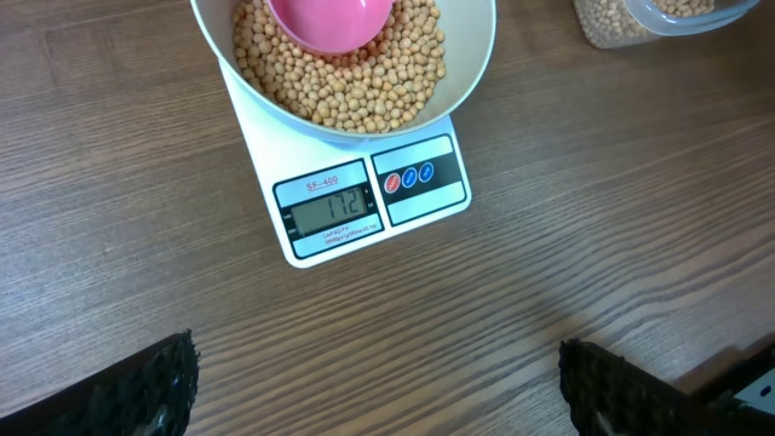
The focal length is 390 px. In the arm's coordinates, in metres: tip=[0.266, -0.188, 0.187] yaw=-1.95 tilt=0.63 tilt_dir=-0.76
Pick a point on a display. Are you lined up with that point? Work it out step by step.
Display: pixel (337, 207)
Where the gripper would land if it went straight down: (315, 297)
Error right in the image ≈ 0.012 m
Error up in the image ≈ 0.064 m
Image right, in the arm's axes = (cos(yaw), sin(yaw)) = (cos(-1.95), sin(-1.95)) = (-0.370, -0.929)
Image up, in the arm's axes = (-sin(yaw), cos(yaw)) = (0.929, -0.370)
Move = error right * image right + error up * image up = 0.012 * (-0.370, -0.929) + 0.064 * (0.929, -0.370) = (0.055, -0.035) m
New position = tip + move = (0.266, -0.188) + (0.055, -0.035) = (0.321, -0.223) m
Distance to move = sqrt(0.055^2 + (-0.035)^2) = 0.065 m
Lined up (within 0.02 m)? 0.065 >= 0.02, so no
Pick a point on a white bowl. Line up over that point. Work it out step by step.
White bowl: pixel (466, 22)
Where the gripper would land if it went straight down: (315, 297)
Error right in the image ≈ 0.082 m
Error up in the image ≈ 0.176 m
Image right, in the arm's axes = (cos(yaw), sin(yaw)) = (cos(-1.95), sin(-1.95)) = (-0.370, -0.929)
Image up, in the arm's axes = (-sin(yaw), cos(yaw)) = (0.929, -0.370)
Move = error right * image right + error up * image up = 0.082 * (-0.370, -0.929) + 0.176 * (0.929, -0.370) = (0.133, -0.141) m
New position = tip + move = (0.266, -0.188) + (0.133, -0.141) = (0.399, -0.329) m
Distance to move = sqrt(0.133^2 + (-0.141)^2) = 0.194 m
Lined up to begin with (within 0.02 m)? 0.194 >= 0.02, so no
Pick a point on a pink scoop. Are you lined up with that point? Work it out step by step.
Pink scoop: pixel (332, 26)
Where the gripper would land if it went straight down: (315, 297)
Error right in the image ≈ 0.002 m
Error up in the image ≈ 0.185 m
Image right, in the arm's axes = (cos(yaw), sin(yaw)) = (cos(-1.95), sin(-1.95)) = (-0.370, -0.929)
Image up, in the arm's axes = (-sin(yaw), cos(yaw)) = (0.929, -0.370)
Move = error right * image right + error up * image up = 0.002 * (-0.370, -0.929) + 0.185 * (0.929, -0.370) = (0.171, -0.070) m
New position = tip + move = (0.266, -0.188) + (0.171, -0.070) = (0.437, -0.258) m
Distance to move = sqrt(0.171^2 + (-0.070)^2) = 0.185 m
Lined up (within 0.02 m)? 0.185 >= 0.02, so no
